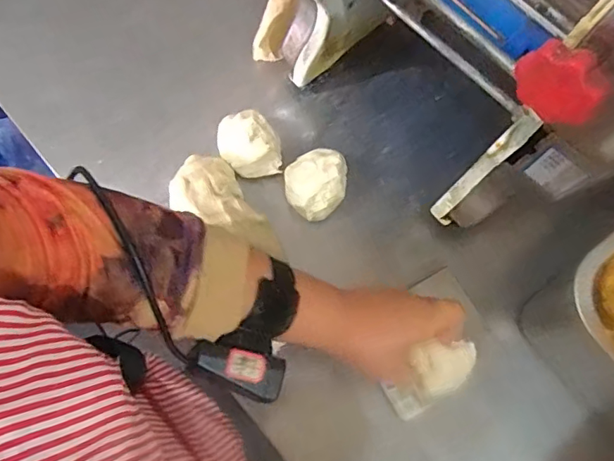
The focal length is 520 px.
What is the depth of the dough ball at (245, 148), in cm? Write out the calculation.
Endpoints: (249, 109), (249, 179)
Physical size ≈ 7.6 cm
Size in pixels = 179 − 109 = 70 px
Depth = focal length × physical size ÷ size in pixels = 520 × 7.6 ÷ 70 = 56.5 cm
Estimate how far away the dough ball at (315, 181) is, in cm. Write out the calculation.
Endpoints: (315, 148), (315, 222)
Physical size ≈ 7.7 cm
Size in pixels = 222 − 148 = 74 px
Depth = focal length × physical size ÷ size in pixels = 520 × 7.7 ÷ 74 = 54.1 cm
